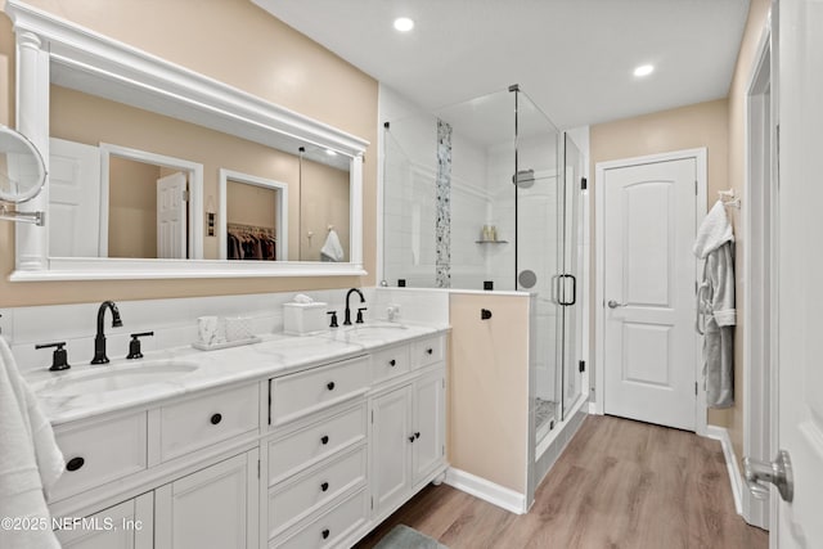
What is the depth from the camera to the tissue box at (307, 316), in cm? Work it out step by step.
Edges: (282, 318), (327, 318)
Real size across the line of sight ≈ 23.7 cm
Size in pixels = 327 - 282 = 45 px
Focal length ≈ 390 px
Depth = focal length × real size / size in pixels = 390 × 23.7 / 45 = 205.4 cm
